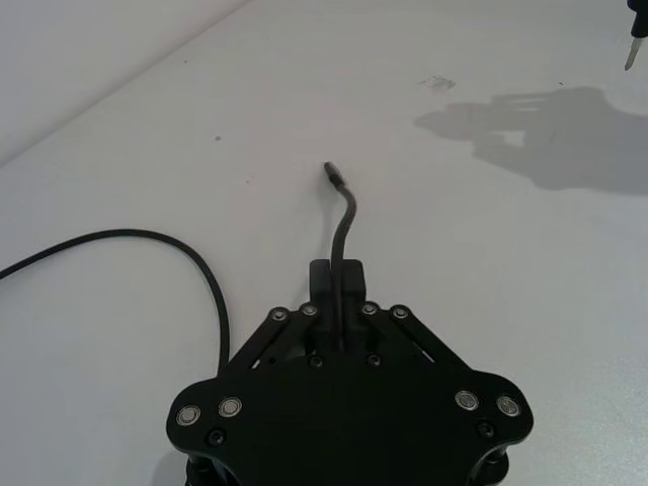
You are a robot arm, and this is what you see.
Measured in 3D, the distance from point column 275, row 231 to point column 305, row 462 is 173 mm.
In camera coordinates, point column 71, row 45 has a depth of 360 mm.
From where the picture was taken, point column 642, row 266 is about 220 mm away.
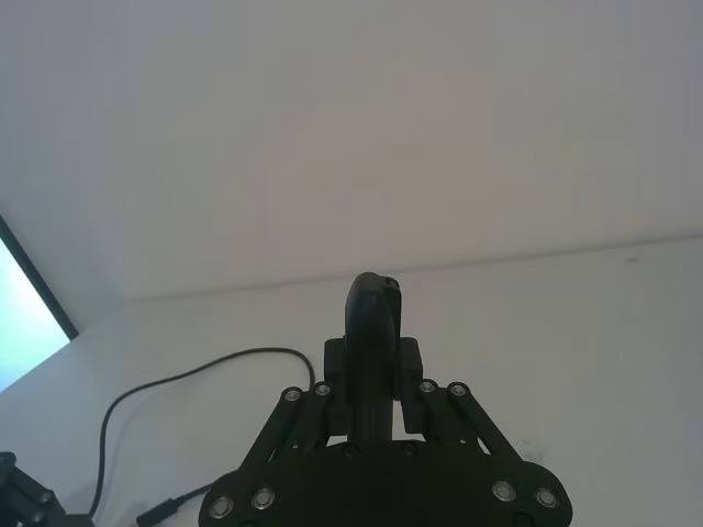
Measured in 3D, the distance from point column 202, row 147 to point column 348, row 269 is 250 mm.
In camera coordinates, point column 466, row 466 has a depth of 106 mm.
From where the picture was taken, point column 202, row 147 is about 545 mm away.
